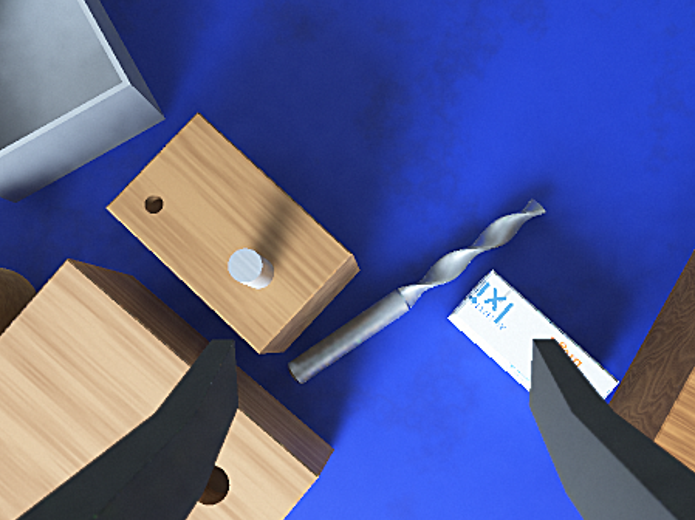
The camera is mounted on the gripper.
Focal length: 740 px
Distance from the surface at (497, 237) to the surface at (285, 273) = 7.8 cm
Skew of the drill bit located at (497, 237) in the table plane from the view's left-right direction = 34 degrees
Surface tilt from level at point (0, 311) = 90 degrees
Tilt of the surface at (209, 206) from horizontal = 0 degrees
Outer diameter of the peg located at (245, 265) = 0.9 cm
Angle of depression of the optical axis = 82 degrees
